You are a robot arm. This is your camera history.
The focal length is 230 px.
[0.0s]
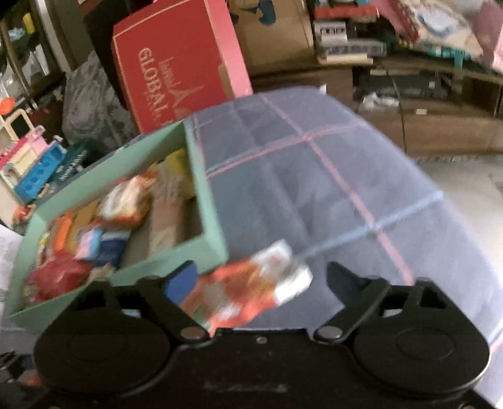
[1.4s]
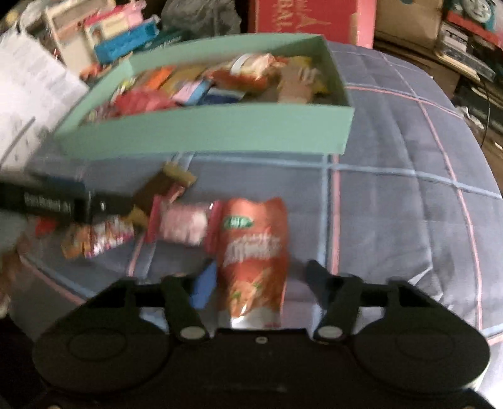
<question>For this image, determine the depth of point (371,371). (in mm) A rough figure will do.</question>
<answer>38 millimetres</answer>
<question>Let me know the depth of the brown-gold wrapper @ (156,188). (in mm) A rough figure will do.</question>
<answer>216 millimetres</answer>
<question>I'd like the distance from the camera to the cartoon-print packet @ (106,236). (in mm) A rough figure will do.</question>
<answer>186 millimetres</answer>
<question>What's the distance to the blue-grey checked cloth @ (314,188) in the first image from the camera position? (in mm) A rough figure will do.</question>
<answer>257 millimetres</answer>
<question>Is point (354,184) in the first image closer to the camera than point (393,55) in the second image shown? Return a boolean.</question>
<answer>True</answer>
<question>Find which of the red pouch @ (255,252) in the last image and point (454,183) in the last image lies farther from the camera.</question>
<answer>Point (454,183) in the last image</answer>
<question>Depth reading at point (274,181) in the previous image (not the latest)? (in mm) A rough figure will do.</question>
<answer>278 millimetres</answer>
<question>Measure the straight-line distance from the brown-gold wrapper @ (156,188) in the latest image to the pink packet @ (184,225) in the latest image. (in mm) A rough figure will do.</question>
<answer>61 millimetres</answer>
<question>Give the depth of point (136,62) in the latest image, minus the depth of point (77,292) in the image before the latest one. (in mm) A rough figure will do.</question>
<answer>193 millimetres</answer>
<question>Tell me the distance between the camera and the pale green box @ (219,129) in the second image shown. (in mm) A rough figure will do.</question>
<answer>215 millimetres</answer>
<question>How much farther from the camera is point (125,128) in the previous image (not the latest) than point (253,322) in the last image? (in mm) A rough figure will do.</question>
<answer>708 millimetres</answer>
